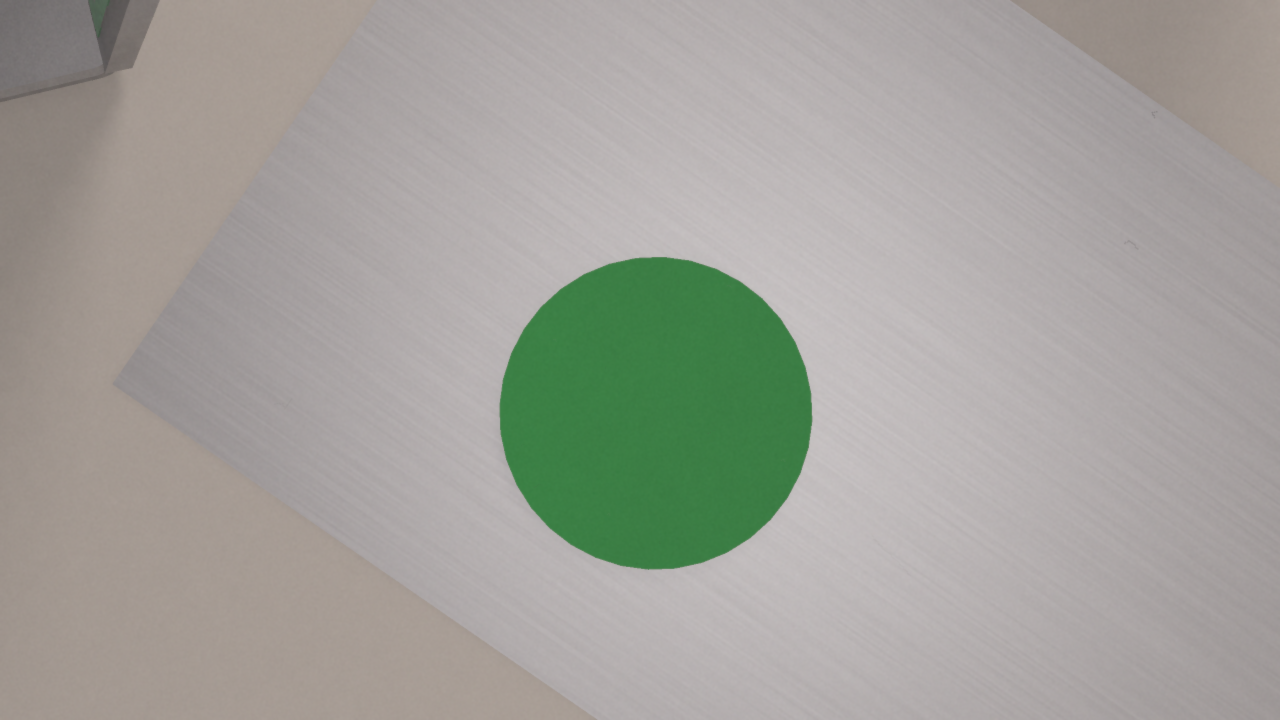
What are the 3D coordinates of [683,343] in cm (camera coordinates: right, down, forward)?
(1.3, -0.5, 79.0)

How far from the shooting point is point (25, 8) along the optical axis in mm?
781

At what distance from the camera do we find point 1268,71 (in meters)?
0.793

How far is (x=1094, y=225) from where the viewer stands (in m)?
0.793

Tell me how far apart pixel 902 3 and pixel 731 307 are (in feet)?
0.331

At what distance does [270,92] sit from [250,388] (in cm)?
8.6

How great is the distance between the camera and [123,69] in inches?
30.84

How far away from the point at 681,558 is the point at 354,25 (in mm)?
181

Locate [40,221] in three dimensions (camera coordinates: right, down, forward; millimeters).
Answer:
(-174, -40, 794)

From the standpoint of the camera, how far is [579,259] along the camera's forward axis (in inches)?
31.24

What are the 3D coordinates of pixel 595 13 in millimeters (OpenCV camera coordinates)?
(-13, -100, 792)

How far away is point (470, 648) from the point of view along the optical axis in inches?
31.35

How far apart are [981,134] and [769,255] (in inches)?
2.78

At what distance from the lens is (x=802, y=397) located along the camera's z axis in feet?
2.593

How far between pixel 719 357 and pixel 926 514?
0.248 ft

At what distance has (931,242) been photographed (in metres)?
0.793

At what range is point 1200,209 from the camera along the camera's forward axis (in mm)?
793

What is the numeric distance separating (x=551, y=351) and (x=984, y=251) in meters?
0.129
